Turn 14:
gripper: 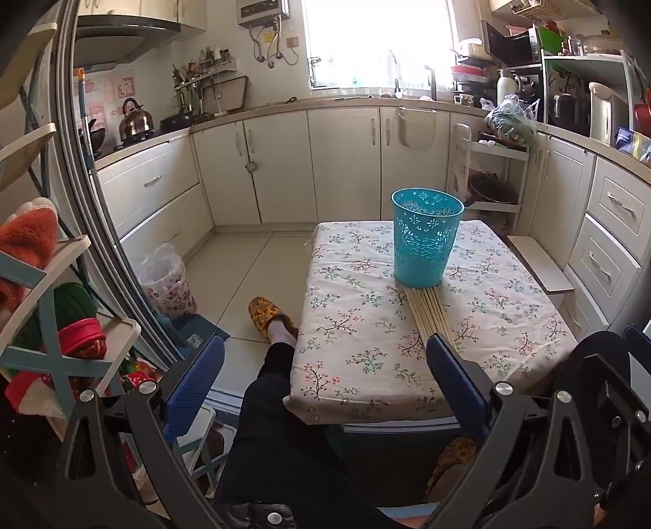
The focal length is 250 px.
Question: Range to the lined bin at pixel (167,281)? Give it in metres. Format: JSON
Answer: {"estimate_m": 0.846}

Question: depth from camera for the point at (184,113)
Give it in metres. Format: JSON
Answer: {"estimate_m": 1.226}

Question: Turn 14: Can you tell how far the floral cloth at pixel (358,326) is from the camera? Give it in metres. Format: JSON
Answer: {"estimate_m": 0.384}

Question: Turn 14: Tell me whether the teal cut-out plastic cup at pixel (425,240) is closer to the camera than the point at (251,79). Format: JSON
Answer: {"estimate": true}

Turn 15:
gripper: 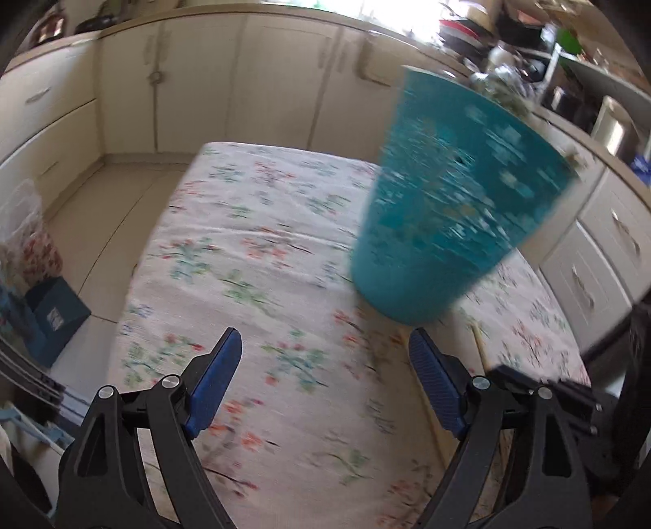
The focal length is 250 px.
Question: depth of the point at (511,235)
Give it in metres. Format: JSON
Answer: {"estimate_m": 0.105}

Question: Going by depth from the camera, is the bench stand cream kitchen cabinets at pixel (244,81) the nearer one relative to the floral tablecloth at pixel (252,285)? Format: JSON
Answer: {"estimate": false}

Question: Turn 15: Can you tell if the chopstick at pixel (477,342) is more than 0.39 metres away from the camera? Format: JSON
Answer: {"estimate": false}

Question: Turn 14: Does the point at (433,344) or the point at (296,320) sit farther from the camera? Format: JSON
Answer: {"estimate": "point at (296,320)"}

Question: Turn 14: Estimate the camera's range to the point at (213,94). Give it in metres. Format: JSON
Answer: {"estimate_m": 1.412}

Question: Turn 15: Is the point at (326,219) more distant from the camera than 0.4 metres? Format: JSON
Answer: {"estimate": false}

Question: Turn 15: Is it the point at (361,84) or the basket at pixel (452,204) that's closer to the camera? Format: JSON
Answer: {"estimate": "basket at pixel (452,204)"}

